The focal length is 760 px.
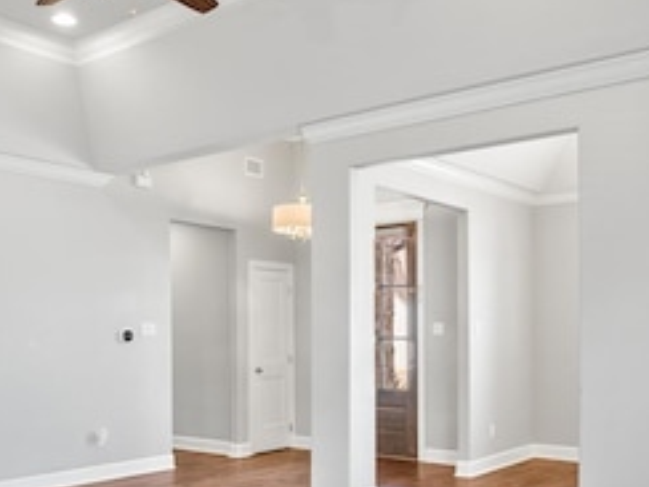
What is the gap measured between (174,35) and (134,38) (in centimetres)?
42

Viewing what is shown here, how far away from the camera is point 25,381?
6174 millimetres

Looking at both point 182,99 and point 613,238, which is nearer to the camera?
point 613,238

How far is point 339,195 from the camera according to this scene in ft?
17.7

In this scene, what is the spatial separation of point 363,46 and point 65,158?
3.07 m

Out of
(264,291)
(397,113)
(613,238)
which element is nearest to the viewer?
(613,238)

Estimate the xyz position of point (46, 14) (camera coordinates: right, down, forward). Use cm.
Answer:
(-196, -157, 549)

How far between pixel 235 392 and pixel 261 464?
0.93m

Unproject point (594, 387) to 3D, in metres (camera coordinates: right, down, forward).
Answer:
(1.46, 0.80, 4.19)

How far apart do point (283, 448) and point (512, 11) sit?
582cm

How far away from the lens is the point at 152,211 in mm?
7466

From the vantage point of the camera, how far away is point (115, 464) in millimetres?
6762

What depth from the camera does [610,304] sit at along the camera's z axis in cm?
419

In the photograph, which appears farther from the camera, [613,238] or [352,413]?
[352,413]

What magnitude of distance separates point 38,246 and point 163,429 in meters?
2.15

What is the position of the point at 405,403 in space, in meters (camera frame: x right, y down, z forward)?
(0.82, 1.68, 7.82)

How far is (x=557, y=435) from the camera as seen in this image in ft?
25.6

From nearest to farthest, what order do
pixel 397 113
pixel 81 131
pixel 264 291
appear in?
1. pixel 397 113
2. pixel 81 131
3. pixel 264 291

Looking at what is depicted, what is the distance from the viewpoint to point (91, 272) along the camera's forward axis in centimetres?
684

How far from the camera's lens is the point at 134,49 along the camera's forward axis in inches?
229

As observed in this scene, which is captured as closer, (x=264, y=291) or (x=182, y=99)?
(x=182, y=99)

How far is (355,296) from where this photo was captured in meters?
5.33

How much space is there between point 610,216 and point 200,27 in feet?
9.48
